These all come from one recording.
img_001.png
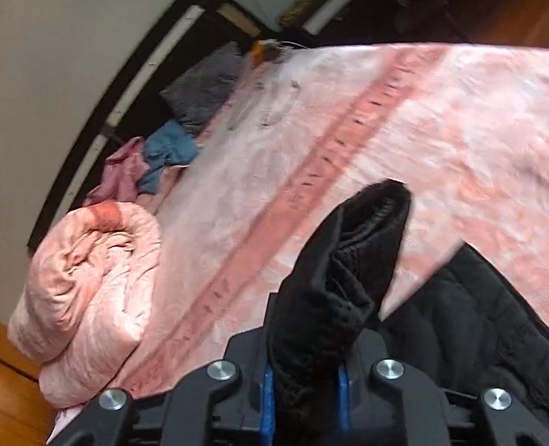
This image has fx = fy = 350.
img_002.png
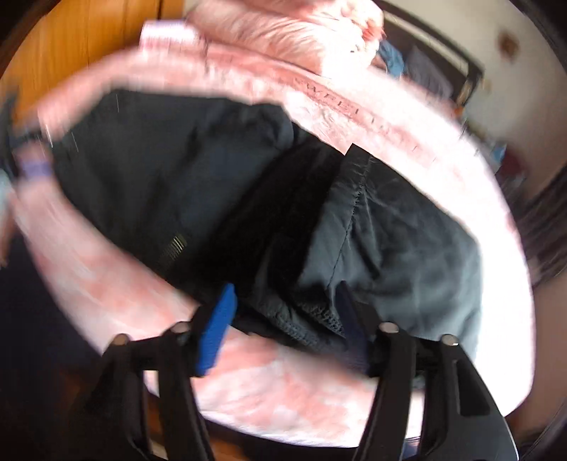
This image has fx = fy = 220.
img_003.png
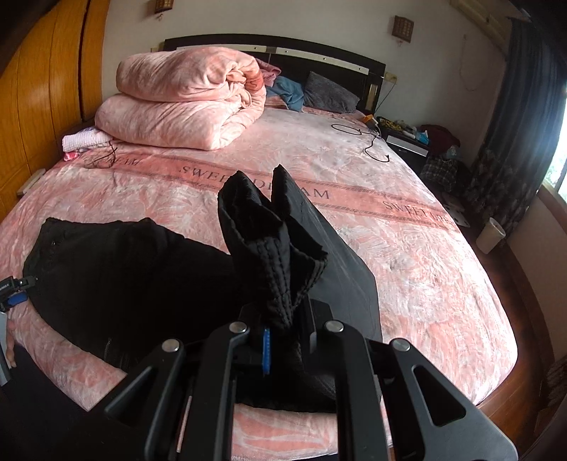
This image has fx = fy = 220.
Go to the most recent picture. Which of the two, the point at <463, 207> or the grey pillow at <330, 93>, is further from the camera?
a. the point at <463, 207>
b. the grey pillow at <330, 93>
a
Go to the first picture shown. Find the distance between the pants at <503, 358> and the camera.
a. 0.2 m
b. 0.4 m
a
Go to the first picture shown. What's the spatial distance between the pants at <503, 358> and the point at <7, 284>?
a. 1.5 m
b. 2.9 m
b
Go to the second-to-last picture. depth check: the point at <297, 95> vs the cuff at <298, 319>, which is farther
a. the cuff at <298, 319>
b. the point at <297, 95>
b
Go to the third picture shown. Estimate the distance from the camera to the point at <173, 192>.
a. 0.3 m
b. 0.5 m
b
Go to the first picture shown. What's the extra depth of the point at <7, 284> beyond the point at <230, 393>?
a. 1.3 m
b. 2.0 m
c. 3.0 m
b
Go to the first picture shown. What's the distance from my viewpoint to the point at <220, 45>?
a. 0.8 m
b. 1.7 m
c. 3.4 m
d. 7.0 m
b
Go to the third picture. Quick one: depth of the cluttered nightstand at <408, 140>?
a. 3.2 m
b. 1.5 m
b
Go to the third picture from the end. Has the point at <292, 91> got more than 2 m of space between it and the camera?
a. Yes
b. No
b
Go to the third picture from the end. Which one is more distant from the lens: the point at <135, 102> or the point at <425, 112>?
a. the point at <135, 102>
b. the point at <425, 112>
a
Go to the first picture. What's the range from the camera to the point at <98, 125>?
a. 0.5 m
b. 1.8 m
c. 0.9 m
b
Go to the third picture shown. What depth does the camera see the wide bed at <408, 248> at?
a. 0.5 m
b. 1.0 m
a
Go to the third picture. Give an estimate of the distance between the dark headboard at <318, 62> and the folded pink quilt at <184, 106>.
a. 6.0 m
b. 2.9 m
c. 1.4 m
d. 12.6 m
c
